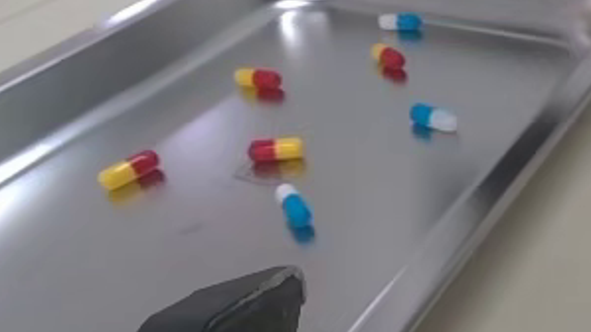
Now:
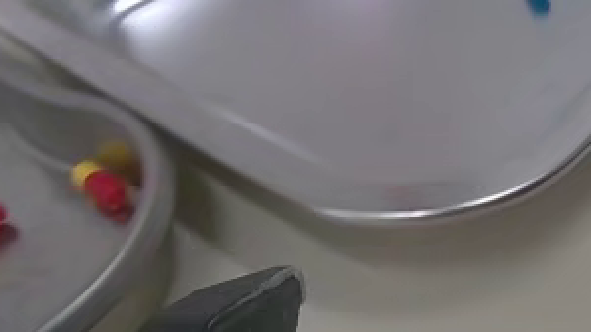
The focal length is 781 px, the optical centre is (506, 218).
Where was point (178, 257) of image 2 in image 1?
out of view
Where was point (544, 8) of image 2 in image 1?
[308, 237]
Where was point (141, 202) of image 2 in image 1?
out of view
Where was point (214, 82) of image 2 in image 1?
out of view
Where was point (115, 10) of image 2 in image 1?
out of view
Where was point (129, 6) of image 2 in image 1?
out of view
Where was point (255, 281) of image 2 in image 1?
on the gripper
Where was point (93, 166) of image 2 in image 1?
out of view
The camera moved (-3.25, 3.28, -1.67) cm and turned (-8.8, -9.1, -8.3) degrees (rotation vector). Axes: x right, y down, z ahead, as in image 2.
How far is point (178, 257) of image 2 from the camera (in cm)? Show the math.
In image 1: out of view, so can't triangulate
Estimated depth: about 18.6 cm
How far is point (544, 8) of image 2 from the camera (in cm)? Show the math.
In image 1: (308, 237)
Lens distortion: small
With the camera's turn undone = (308, 237) rotated by (8.8, 9.1, 8.3) degrees = (442, 98)
Shift in x = 442 - 544 = -102 px
Pixels from centre = 442 - 506 = -64 px
Depth = (focal length * move right - pixels from centre * move ahead) / shift = (781 * (-3.25) - (-64) * (-1.67)) / (-102) = (-2538.25 - 106.88) / (-102) = -2645.13 / (-102) = 25.9 cm
